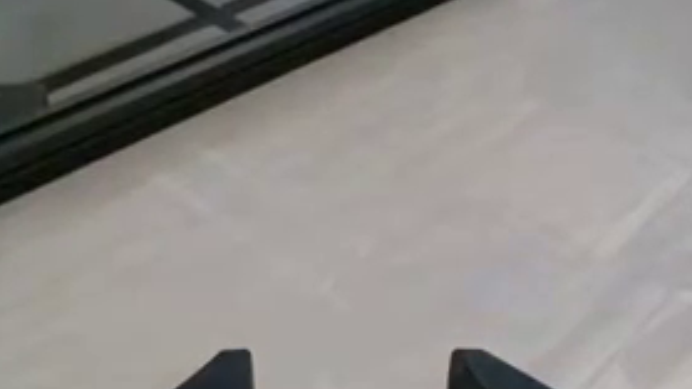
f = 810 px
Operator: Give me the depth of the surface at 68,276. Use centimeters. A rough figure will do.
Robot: approx. 26 centimeters
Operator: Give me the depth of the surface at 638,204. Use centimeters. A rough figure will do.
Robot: approx. 32 centimeters
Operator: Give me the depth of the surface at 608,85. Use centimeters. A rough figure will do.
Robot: approx. 38 centimeters
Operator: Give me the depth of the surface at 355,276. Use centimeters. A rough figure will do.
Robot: approx. 27 centimeters
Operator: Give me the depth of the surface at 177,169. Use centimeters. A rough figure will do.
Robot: approx. 31 centimeters
